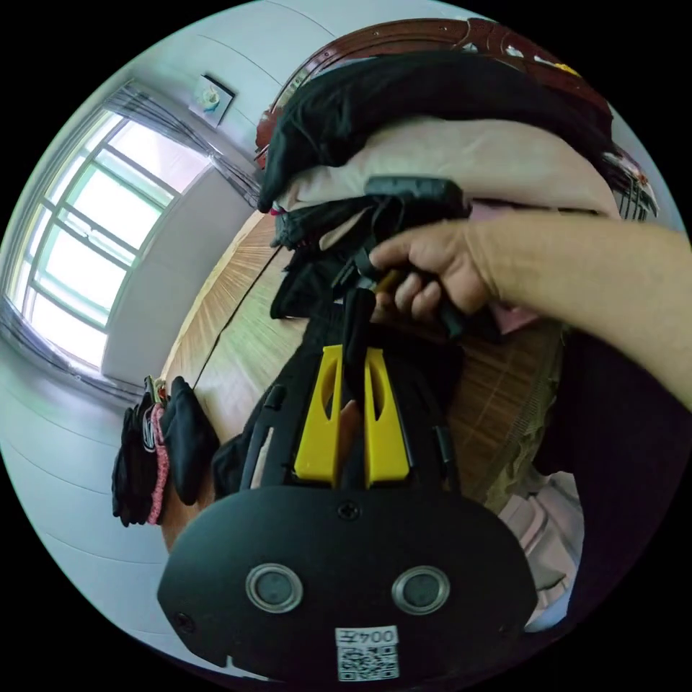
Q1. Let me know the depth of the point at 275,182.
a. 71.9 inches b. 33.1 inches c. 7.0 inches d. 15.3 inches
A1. d

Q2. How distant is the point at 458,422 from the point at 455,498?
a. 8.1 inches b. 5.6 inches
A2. a

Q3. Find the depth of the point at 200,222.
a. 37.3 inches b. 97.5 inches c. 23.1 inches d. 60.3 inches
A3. d

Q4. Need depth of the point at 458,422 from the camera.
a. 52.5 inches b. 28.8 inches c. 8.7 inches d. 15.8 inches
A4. c

